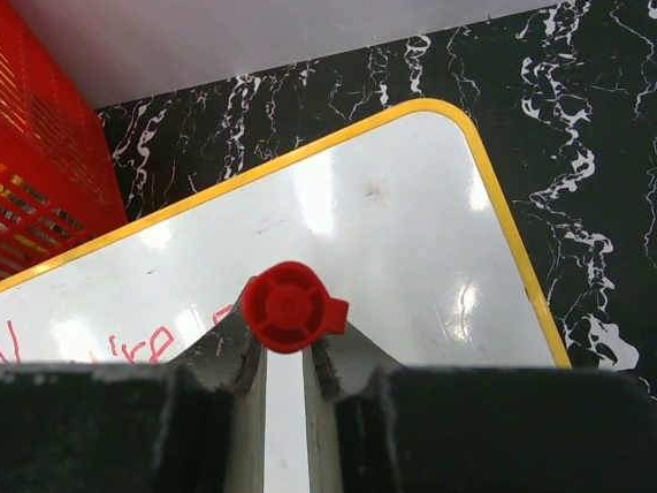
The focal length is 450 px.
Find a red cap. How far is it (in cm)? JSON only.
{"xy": [290, 310], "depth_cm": 8.6}
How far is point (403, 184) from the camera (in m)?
0.207
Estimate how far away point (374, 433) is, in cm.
4.3
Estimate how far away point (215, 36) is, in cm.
54.0
